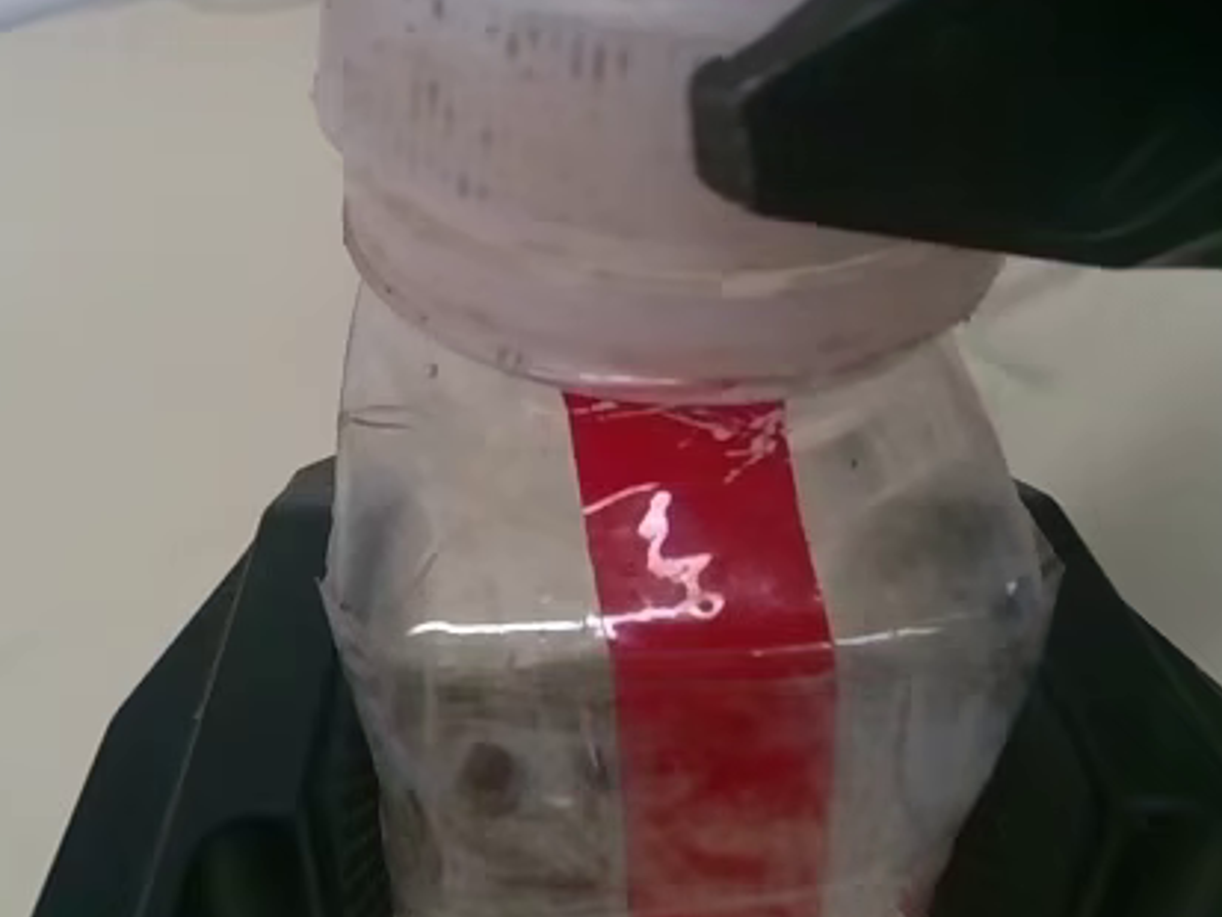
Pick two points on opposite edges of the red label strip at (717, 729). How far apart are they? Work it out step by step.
True span ≈ 1.1 cm
Opposite edges: (619, 738), (831, 719)
Apparent span = sqrt((831 - 619)^2 + (738 - 719)^2) = 213 px
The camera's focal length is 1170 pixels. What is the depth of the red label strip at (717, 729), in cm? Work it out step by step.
Distance from the camera = focal length * true span / apparent span = 1170 * 1.1 / 213 = 6.0 cm
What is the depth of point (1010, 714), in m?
0.06
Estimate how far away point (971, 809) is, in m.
0.07
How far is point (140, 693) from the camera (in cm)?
6.5
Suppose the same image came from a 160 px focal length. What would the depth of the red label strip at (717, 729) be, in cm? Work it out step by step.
Distance from the camera = focal length * true span / apparent span = 160 * 1.1 / 213 = 0.8 cm
